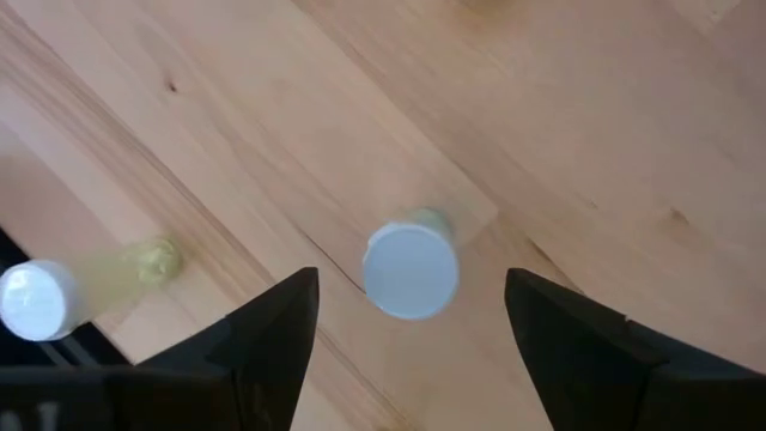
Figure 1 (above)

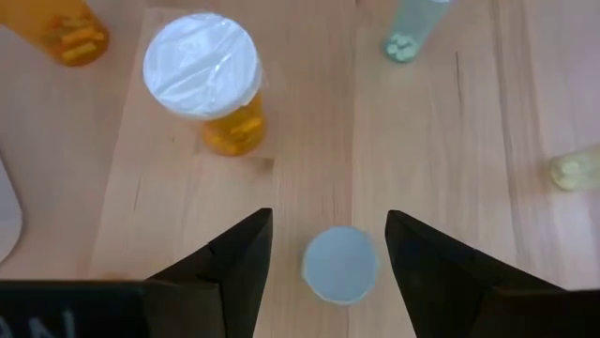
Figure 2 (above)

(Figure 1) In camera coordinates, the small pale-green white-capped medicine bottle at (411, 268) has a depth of 4.2 in.
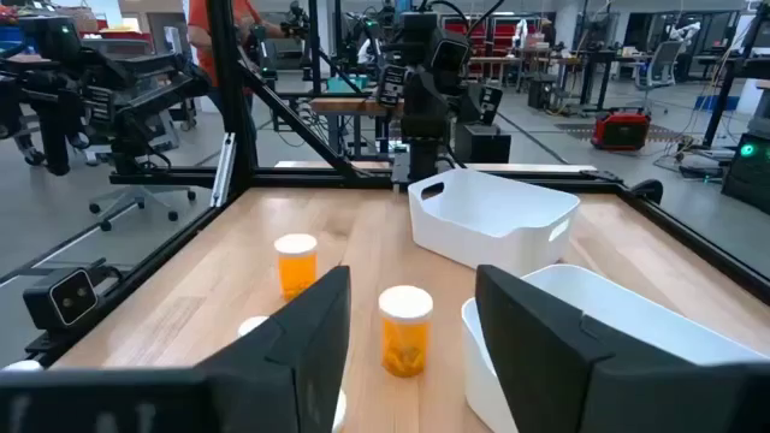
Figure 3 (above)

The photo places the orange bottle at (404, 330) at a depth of 12.4 in.
